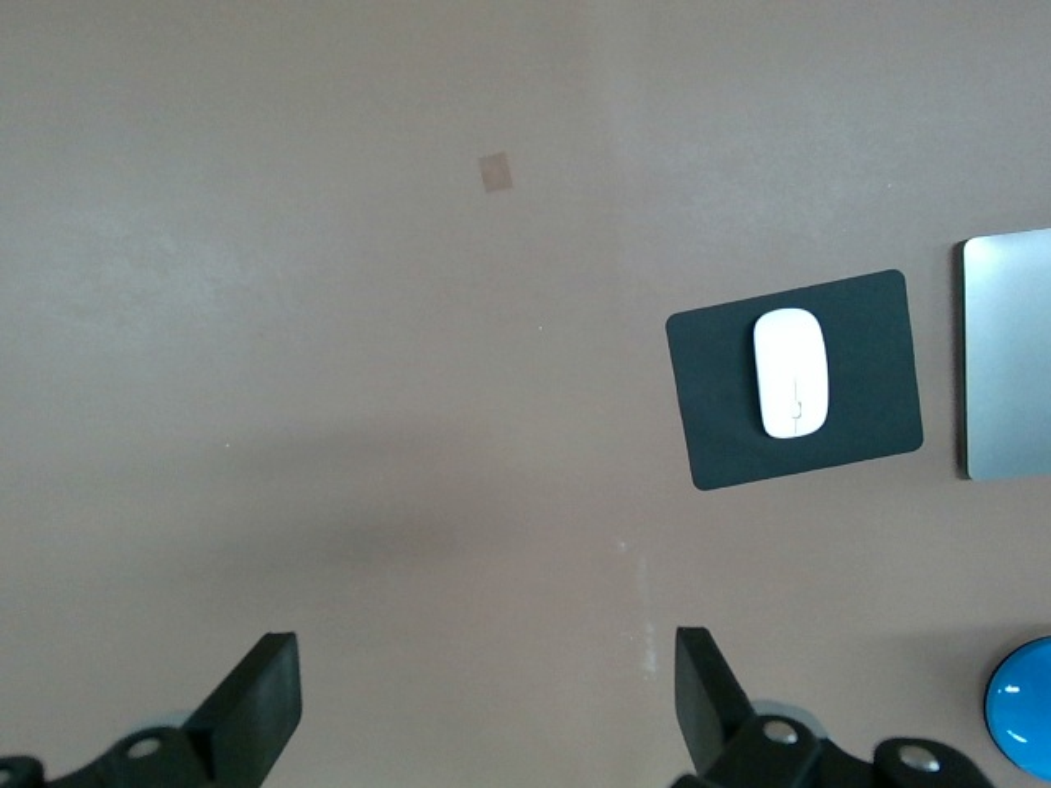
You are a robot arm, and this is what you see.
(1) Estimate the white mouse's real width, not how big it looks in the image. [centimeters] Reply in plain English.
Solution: The white mouse: about 6.0 cm.
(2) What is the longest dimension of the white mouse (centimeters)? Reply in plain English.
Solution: I'd guess 11.1 cm.
